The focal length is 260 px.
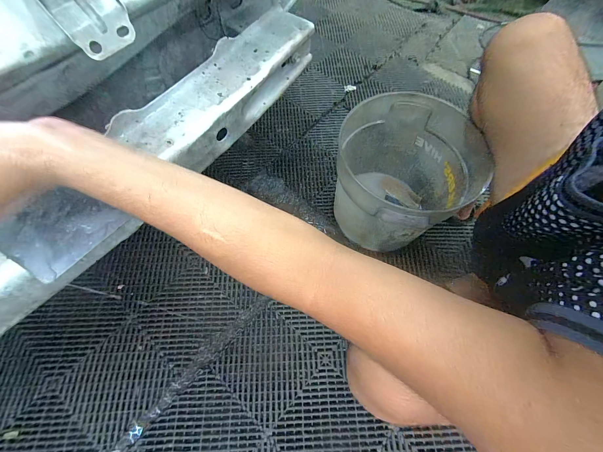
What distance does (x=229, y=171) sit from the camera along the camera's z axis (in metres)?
0.85

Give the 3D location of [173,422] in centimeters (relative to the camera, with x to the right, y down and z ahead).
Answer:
(-28.9, 44.1, 58.1)

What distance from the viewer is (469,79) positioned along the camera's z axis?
1.03 m

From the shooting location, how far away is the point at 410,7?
1.21 metres

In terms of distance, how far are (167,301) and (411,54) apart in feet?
4.28

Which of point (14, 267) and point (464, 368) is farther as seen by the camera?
point (14, 267)

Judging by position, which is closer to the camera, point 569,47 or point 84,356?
point 569,47

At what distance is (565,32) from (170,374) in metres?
0.97

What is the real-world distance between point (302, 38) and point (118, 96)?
0.30m

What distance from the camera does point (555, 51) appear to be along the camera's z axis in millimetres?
377

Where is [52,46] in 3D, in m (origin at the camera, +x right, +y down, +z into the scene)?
(-0.212, -0.153, 0.220)

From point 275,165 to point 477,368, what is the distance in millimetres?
811

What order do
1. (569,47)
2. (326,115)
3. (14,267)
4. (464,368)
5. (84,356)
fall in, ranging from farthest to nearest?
(326,115), (84,356), (569,47), (14,267), (464,368)

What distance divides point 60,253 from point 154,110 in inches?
7.90

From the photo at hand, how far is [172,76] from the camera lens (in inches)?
18.03

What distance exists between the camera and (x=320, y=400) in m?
0.60

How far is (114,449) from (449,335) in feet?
2.49

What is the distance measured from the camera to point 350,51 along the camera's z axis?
3.573ft

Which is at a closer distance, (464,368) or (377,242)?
(464,368)

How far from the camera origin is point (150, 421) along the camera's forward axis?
0.58m

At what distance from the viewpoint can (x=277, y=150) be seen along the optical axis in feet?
2.98

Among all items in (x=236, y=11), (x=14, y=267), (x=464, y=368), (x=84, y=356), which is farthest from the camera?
(x=84, y=356)

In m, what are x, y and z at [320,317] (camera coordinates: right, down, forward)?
(0.017, 0.084, 0.237)
